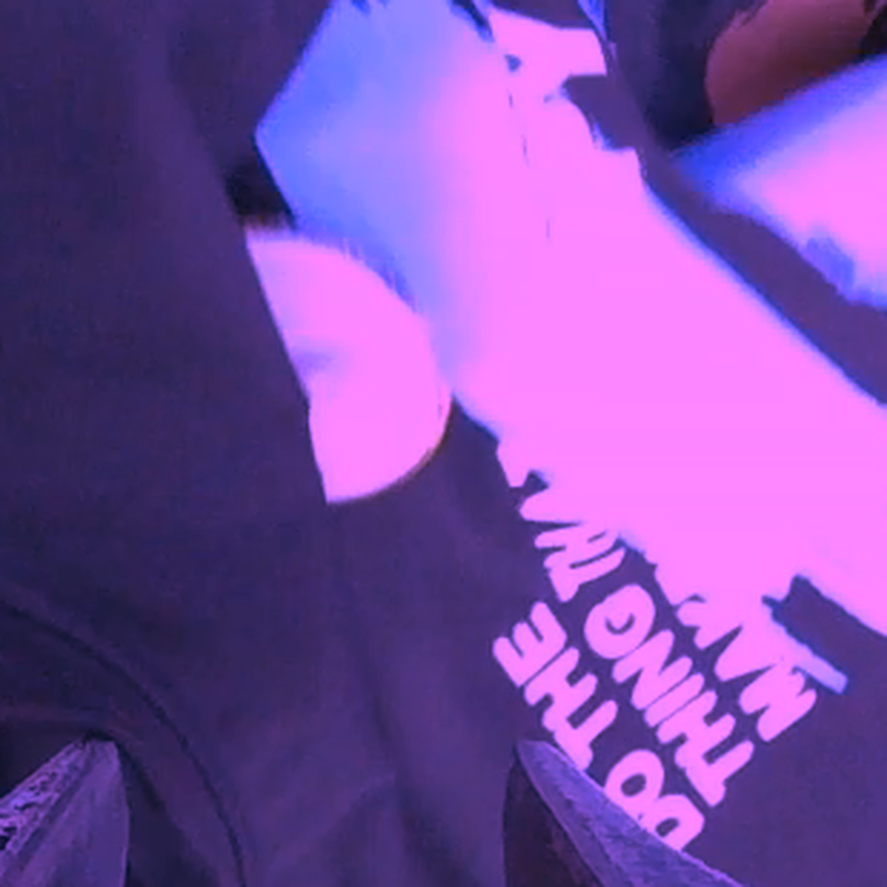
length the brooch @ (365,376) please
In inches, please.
1.3 inches.
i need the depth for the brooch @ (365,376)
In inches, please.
6.6 inches.
